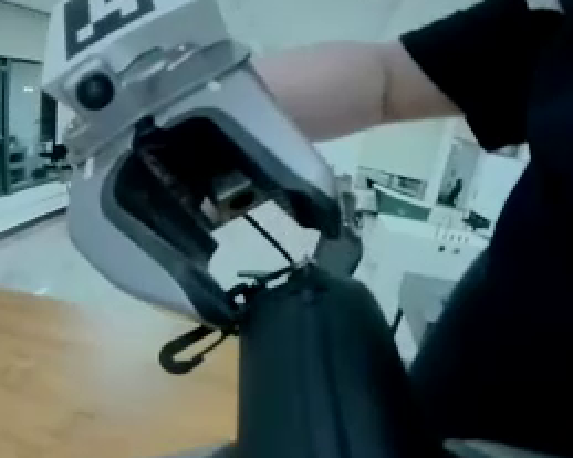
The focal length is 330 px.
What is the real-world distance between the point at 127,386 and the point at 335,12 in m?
3.605

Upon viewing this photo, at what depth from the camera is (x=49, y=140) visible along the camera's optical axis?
3.937 meters

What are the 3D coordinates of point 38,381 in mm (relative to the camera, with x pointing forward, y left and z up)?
(398, 363, -203)

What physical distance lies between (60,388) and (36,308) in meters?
0.238

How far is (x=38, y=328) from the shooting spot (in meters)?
0.505

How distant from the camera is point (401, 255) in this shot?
9.072 ft

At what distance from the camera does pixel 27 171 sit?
12.141 ft

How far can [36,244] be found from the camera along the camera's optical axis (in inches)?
124.06

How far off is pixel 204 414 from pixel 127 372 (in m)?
0.143

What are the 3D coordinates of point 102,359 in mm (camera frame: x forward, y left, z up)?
(464, 289, -192)

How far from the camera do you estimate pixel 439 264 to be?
2.804 metres

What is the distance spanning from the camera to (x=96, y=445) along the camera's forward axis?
1.060ft

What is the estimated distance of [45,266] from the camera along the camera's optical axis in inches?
110.85

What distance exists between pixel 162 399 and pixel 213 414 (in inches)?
2.99

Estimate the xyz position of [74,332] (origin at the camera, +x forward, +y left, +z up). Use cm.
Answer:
(51.3, 36.8, -16.5)

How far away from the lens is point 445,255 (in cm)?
280.0
